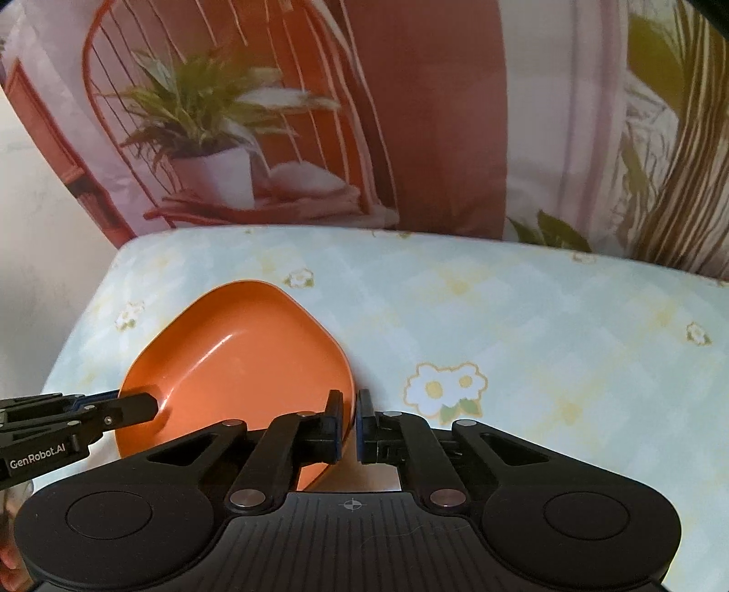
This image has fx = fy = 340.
1. Camera distance of the spot at [169, 66]?
~9.7 inches.
2. Looking at this photo, what's the depth of the spot at [309, 47]?
~8.3 inches.
3. Estimate the true distance between the spot at [301, 210] and the spot at [169, 66].
~9.3 inches.
4. Is the spot at [199, 392] out past 6 inches from the camera? (Y/N)
Y.
5. Depth-wise, which is further back, the spot at [284, 197] or the spot at [233, 361]?
The spot at [284, 197].
6. Estimate depth: the spot at [301, 210].
~15.1 inches.
7. What's the depth of the spot at [305, 242] in this frame?
~11.9 inches.
